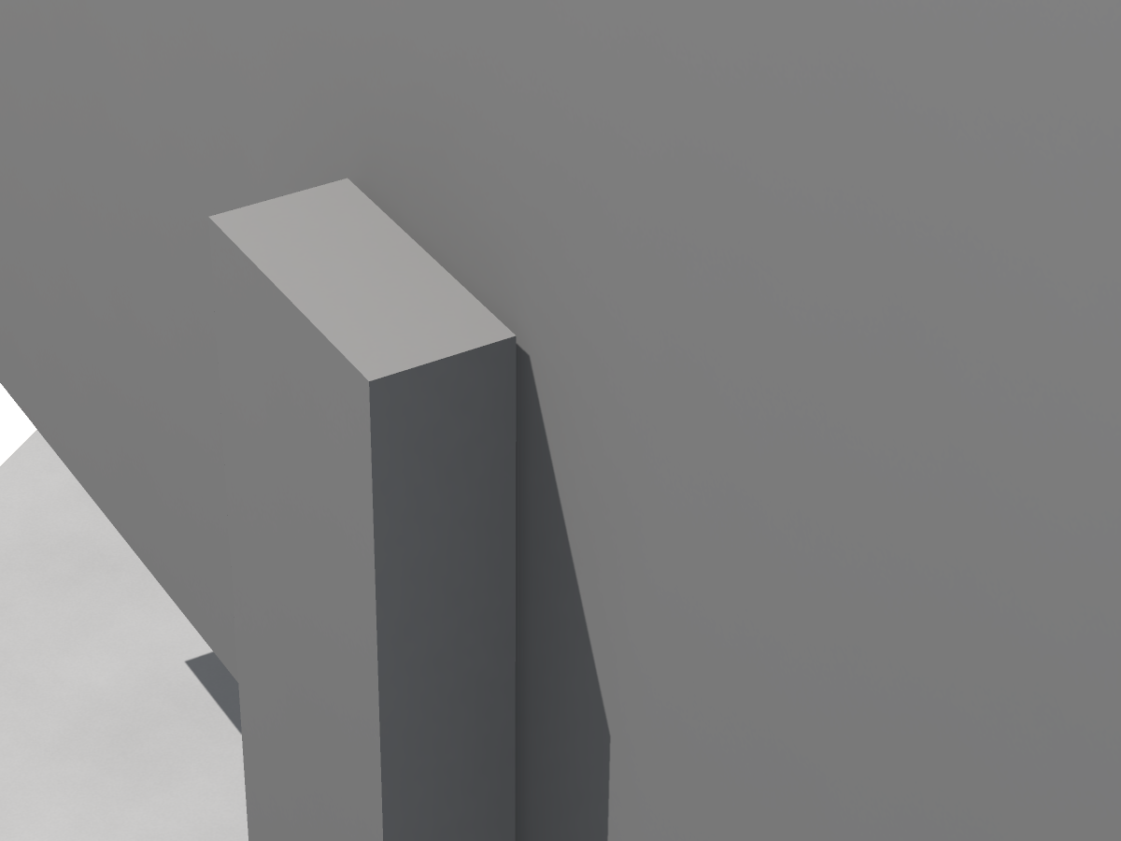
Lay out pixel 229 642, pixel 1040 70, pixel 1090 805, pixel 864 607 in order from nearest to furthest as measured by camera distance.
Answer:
1. pixel 1040 70
2. pixel 1090 805
3. pixel 864 607
4. pixel 229 642

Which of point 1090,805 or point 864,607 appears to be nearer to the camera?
point 1090,805

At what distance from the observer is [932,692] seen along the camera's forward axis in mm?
383

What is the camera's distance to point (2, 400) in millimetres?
2355

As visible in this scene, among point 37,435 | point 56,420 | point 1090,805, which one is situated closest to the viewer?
point 1090,805

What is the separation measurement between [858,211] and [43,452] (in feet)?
1.920

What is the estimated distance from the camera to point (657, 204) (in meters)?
0.409

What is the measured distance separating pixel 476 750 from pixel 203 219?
12.5 cm

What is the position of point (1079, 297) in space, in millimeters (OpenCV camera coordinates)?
(57, -13, 332)

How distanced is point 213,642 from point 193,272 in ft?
0.301

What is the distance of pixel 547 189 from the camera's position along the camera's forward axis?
0.436 metres

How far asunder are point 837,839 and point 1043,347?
0.102 metres

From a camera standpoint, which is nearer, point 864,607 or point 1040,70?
point 1040,70

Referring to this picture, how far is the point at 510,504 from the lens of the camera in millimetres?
473

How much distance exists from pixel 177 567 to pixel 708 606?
0.230m

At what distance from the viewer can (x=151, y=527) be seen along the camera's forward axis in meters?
0.644

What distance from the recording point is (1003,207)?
33.9cm

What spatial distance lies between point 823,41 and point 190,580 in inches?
11.88

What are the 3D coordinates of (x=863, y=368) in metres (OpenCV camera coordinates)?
(0.038, -0.006, 0.375)

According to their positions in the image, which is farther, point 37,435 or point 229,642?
point 37,435

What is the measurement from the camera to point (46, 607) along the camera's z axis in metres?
0.854

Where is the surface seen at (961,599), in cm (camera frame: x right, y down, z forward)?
(4.9, 2.2, 37.0)

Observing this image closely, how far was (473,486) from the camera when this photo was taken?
467 millimetres
